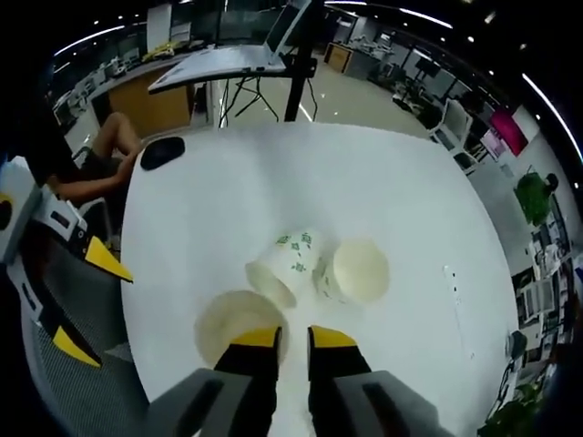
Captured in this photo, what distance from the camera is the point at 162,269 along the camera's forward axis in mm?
220

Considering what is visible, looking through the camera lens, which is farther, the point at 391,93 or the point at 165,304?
the point at 391,93

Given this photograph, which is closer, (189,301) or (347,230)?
(189,301)

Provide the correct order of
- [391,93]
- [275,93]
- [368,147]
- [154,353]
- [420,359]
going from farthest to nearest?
[391,93], [275,93], [368,147], [420,359], [154,353]

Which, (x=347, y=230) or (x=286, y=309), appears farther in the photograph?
(x=347, y=230)

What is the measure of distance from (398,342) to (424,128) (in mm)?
3879

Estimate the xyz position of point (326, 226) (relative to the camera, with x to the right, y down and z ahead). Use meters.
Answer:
(0.054, -0.013, 0.300)

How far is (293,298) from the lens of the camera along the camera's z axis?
191 mm

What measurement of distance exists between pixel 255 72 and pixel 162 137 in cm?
161.5

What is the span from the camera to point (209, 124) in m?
1.384

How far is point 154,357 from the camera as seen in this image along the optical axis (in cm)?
16.4

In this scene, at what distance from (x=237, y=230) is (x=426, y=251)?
0.364 meters

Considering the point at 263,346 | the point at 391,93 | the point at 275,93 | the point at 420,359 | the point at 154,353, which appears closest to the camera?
the point at 263,346

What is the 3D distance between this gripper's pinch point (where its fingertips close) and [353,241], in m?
0.103

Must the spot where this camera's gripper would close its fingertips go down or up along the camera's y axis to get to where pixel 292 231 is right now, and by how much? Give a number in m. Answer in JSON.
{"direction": "up", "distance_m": 0.059}

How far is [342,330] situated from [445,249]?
1.069ft

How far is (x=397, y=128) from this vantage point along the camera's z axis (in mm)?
2073

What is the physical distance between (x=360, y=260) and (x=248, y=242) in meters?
0.152

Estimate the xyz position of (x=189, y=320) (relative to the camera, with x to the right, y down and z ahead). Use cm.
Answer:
(-13.1, 10.9, 20.1)

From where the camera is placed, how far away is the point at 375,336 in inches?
9.27

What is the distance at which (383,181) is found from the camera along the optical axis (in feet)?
1.257

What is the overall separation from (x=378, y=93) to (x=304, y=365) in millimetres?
4332

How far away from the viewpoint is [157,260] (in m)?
0.223

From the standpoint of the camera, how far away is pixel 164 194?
0.884 ft

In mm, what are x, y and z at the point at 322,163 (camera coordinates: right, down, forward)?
(60, -143, 365)

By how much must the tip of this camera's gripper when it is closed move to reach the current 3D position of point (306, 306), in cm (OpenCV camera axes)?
(0.8, 4.0, 11.3)

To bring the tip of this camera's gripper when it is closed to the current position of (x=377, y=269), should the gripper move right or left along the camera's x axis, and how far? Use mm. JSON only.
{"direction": "right", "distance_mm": 81}
